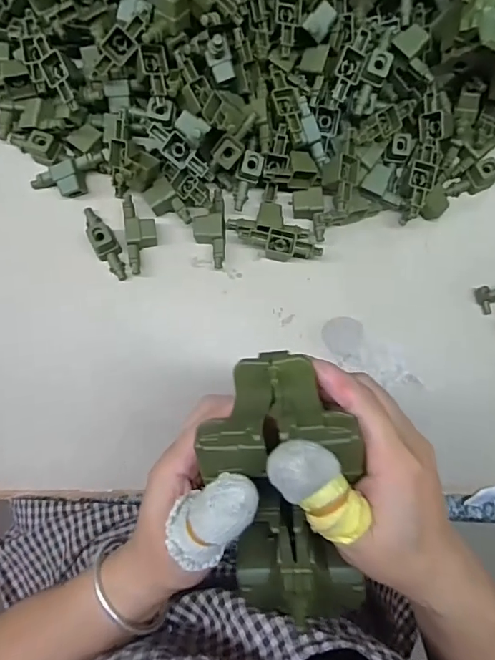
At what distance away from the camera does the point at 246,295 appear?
39.9 centimetres

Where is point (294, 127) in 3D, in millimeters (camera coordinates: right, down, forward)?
(38, -163, 382)

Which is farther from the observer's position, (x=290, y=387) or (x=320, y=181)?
(x=320, y=181)

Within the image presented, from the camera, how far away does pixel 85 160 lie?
39.2cm

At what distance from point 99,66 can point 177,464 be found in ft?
1.01

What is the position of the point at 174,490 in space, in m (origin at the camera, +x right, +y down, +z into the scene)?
(-0.042, 0.093, 0.275)

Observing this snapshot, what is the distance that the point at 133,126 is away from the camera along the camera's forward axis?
0.41 m

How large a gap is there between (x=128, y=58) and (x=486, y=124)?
11.92 inches

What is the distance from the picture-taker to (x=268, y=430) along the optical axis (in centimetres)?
23.0

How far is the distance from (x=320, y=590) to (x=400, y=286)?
24.9cm

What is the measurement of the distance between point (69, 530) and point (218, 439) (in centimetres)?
36.6

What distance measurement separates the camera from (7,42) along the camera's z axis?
0.42 metres

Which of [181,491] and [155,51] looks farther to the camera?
[155,51]

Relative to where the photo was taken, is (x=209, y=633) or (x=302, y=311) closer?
(x=209, y=633)

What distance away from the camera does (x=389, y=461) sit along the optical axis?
0.759 ft

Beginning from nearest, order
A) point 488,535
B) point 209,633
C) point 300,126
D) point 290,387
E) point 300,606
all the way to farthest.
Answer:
point 290,387, point 300,606, point 209,633, point 300,126, point 488,535

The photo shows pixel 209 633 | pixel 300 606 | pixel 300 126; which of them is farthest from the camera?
pixel 300 126

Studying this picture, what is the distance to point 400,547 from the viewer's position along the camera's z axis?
0.23 metres

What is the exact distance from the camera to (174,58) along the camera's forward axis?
0.37 meters

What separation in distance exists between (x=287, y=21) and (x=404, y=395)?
1.039ft

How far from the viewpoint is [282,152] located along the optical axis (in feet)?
1.28

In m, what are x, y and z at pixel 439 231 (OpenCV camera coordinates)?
(0.169, -0.087, 0.419)

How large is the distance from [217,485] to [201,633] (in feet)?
0.55
